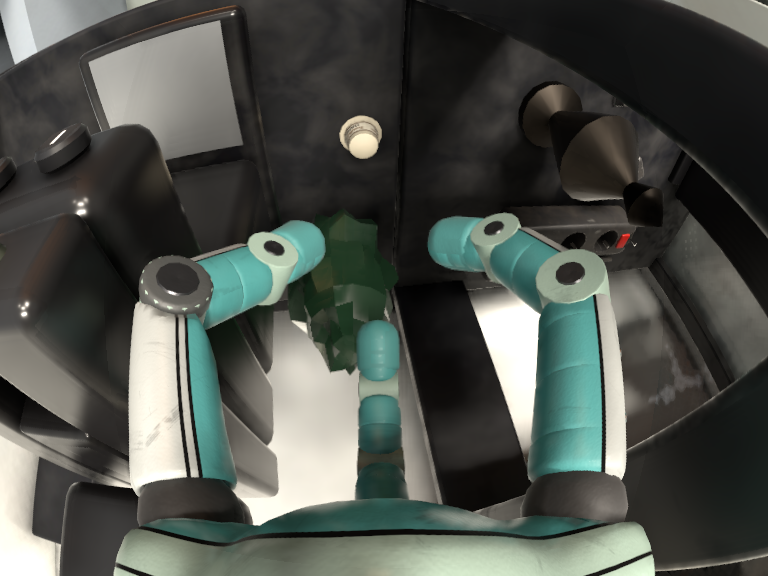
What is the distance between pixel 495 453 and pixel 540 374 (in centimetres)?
31.3

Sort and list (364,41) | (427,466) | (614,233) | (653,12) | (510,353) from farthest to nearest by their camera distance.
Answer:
(510,353)
(614,233)
(427,466)
(364,41)
(653,12)

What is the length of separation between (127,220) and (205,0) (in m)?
0.220

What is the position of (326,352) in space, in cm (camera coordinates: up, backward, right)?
(-5.3, -28.7, -4.7)

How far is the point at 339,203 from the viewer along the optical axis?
34.7cm

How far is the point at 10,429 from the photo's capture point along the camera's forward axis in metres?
0.082

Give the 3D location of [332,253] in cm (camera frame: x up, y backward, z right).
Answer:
(2.9, -29.9, -4.4)

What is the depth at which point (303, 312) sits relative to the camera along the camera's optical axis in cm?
31.5

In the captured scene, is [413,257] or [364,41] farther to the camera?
[413,257]

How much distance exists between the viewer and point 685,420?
0.185 feet

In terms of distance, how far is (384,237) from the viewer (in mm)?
393

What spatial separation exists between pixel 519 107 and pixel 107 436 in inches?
14.49

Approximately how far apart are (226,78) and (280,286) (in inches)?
7.84

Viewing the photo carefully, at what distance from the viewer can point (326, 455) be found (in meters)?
0.376

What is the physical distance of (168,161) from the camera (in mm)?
247

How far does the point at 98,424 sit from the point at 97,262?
5.1cm

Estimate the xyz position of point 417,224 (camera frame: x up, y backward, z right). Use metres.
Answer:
(0.070, -0.385, 0.037)

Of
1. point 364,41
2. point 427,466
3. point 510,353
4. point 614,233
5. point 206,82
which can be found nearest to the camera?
point 206,82

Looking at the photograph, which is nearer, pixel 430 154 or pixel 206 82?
pixel 206 82

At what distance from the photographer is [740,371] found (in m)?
0.359

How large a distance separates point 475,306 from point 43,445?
51.4 cm

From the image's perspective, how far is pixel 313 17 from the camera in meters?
0.206

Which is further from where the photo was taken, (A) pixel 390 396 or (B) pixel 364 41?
(B) pixel 364 41
